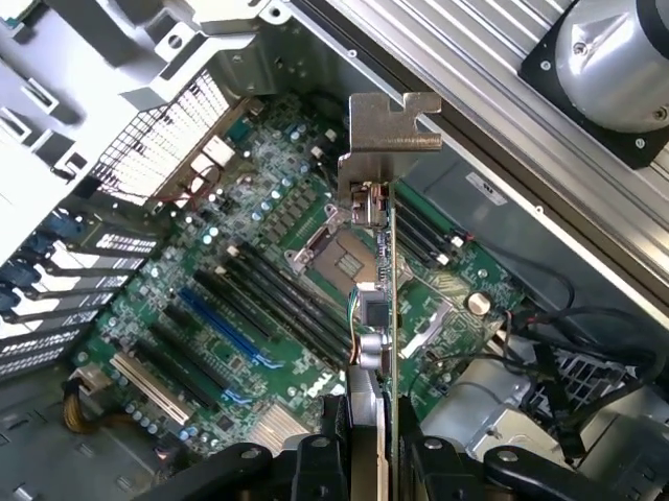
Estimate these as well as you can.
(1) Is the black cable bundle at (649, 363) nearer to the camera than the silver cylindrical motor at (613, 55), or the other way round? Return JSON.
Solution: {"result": "black cable bundle"}
